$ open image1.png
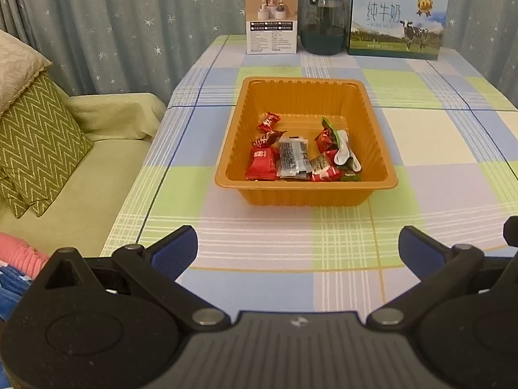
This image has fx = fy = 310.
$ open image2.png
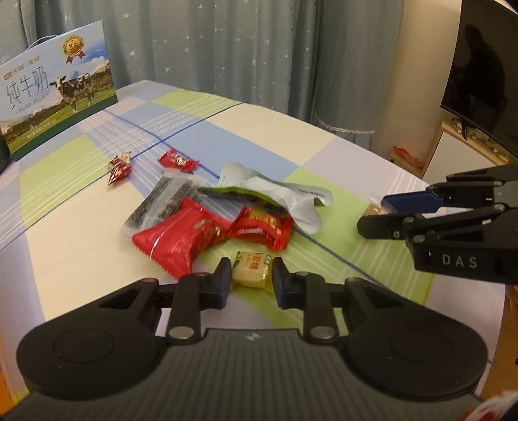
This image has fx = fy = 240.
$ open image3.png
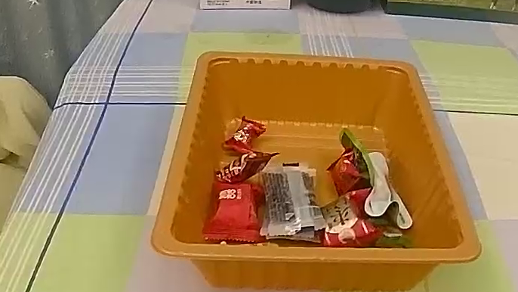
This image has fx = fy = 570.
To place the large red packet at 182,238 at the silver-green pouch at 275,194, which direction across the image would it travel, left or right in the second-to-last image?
right

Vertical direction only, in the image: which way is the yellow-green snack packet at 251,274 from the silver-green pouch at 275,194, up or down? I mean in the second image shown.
down

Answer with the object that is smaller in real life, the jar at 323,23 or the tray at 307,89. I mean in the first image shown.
jar

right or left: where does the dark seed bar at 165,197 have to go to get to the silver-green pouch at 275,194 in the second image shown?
right

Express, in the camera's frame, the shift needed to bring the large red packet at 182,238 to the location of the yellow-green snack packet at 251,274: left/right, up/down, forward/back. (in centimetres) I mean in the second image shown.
right: 4.6, down: 2.2, back: 0.4

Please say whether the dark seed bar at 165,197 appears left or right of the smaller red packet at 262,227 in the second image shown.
left

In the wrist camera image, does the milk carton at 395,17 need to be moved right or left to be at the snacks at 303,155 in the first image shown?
left

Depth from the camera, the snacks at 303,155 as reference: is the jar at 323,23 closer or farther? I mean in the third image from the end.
farther

